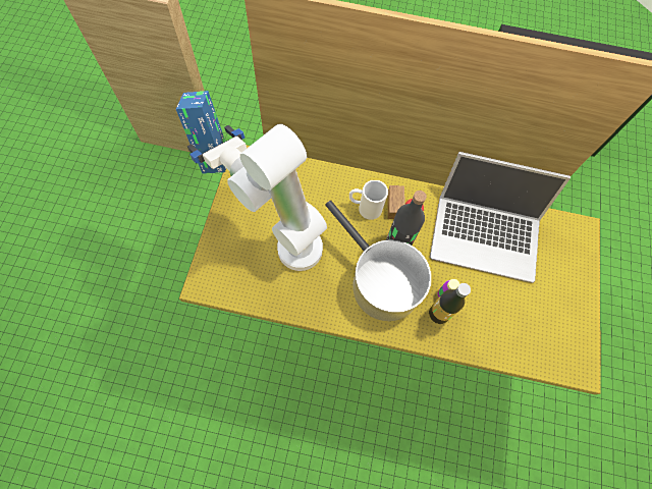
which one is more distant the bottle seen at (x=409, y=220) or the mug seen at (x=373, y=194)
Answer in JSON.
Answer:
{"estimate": "mug"}
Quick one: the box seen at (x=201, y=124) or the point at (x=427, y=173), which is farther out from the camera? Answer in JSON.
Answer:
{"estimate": "point at (x=427, y=173)"}
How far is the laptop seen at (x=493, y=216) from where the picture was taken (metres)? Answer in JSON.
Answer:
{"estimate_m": 1.47}
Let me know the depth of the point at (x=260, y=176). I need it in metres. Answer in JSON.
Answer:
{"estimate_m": 1.03}
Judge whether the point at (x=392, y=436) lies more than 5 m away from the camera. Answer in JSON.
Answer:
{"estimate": false}
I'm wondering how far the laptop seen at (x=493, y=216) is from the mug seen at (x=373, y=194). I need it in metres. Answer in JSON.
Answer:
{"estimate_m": 0.37}
